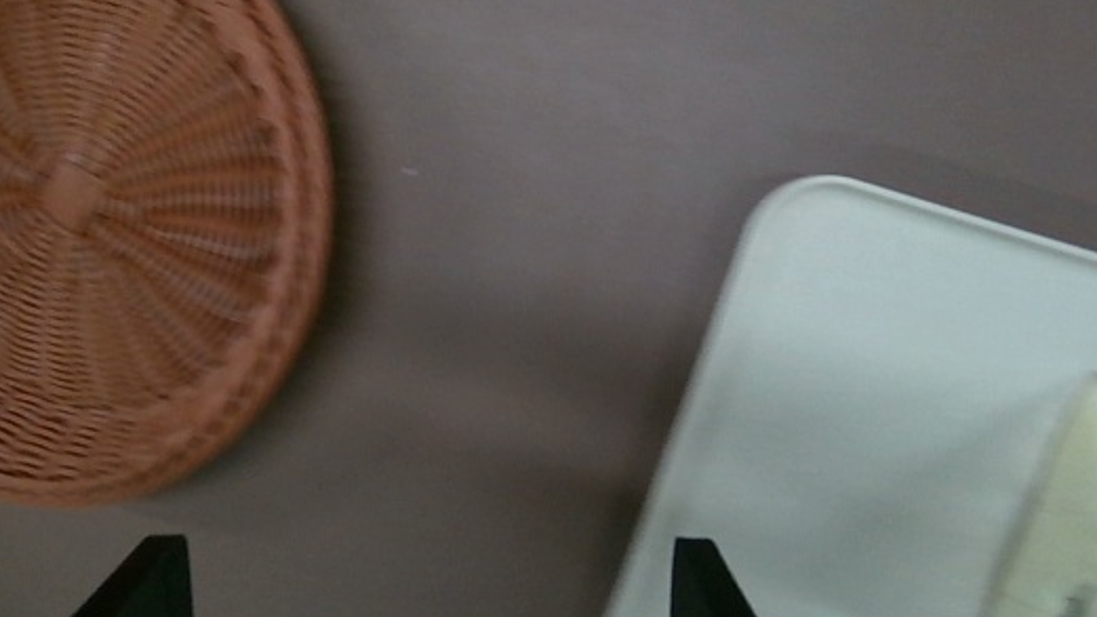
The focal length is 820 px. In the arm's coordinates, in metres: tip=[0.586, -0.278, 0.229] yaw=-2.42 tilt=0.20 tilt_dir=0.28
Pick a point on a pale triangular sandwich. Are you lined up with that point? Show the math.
Pale triangular sandwich: at (1093, 561)
Spot straight below the gripper: (557, 358)
Offset right in the picture: about 0.232 m
Offset up in the picture: about -0.083 m
Picture right, in the arm's axes = (cos(yaw), sin(yaw)) = (cos(-2.42), sin(-2.42)) = (-0.751, -0.661)
Picture up, in the arm's axes = (-sin(yaw), cos(yaw)) = (0.661, -0.751)
Move = offset right * picture right + offset up * picture up = 0.232 * (-0.751, -0.661) + (-0.083) * (0.661, -0.751) = (-0.229, -0.091) m
Goal = tip + move = (0.586, -0.278) + (-0.229, -0.091) = (0.357, -0.369) m
Distance to move = sqrt((-0.229)^2 + (-0.091)^2) = 0.246 m
Lined up (within 0.02 m)? 0.246 >= 0.02, so no
